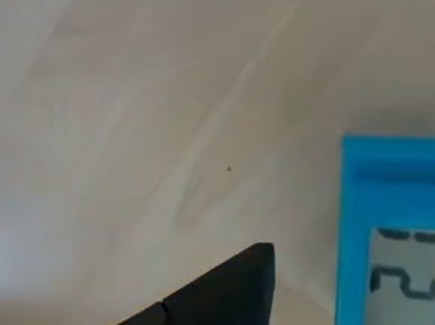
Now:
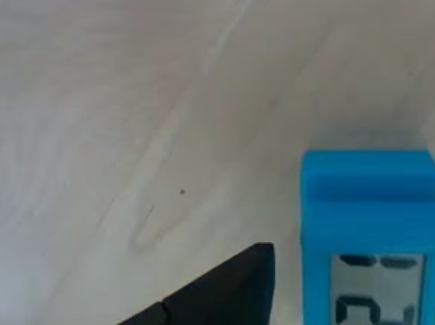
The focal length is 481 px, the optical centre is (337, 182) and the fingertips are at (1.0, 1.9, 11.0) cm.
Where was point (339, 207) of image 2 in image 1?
[377, 186]
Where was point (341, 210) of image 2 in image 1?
[378, 189]
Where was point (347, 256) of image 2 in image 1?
[384, 229]
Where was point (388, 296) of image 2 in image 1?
[418, 268]
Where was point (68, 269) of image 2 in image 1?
[116, 239]
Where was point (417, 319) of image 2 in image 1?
out of view
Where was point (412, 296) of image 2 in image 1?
out of view
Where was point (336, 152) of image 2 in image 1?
[373, 138]
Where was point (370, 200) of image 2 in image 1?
[406, 180]
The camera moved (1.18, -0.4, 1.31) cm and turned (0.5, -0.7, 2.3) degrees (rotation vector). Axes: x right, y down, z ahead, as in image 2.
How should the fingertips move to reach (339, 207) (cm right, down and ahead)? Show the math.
In image 1: (377, 186)
Lens distortion: small
Corrected for the turn = (377, 186) rotated by (-0.5, 0.7, -2.3) degrees = (383, 188)
Shift in x = 383 - 339 = 44 px
Pixels from centre = 383 - 337 = 46 px
Depth = (focal length * move right - pixels from centre * move ahead) / shift = (481 * 1.18 - 46 * 1.31) / 44 = (567.58 - 60.26) / 44 = 507.32 / 44 = 11.5 cm
Right of the camera = (x - centre x) * depth / focal length = (339 - 337) * 11.5 / 481 = 0.0 cm
Down from the camera = (y - centre y) * depth / focal length = (207 - 182) * 11.5 / 481 = 0.6 cm
Offset = (right, down, depth) - fingertips = (0.0, 0.6, 11.5) - (1.0, 1.9, 11.0) = (-1.0, -1.3, 0.5) cm
Is that point where the fingertips would close? maybe
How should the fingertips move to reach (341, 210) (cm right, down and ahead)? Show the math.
In image 1: (378, 189)
Lens distortion: small
Corrected for the turn = (378, 189) rotated by (-0.5, 0.7, -2.3) degrees = (384, 191)
Shift in x = 384 - 341 = 43 px
Pixels from centre = 384 - 337 = 47 px
Depth = (focal length * move right - pixels from centre * move ahead) / shift = (481 * 1.18 - 47 * 1.31) / 43 = (567.58 - 61.57) / 43 = 506.01 / 43 = 11.8 cm
Right of the camera = (x - centre x) * depth / focal length = (341 - 337) * 11.8 / 481 = 0.1 cm
Down from the camera = (y - centre y) * depth / focal length = (210 - 182) * 11.8 / 481 = 0.7 cm
Offset = (right, down, depth) - fingertips = (0.1, 0.7, 11.8) - (1.0, 1.9, 11.0) = (-0.9, -1.2, 0.8) cm
Is that point where the fingertips would close? maybe
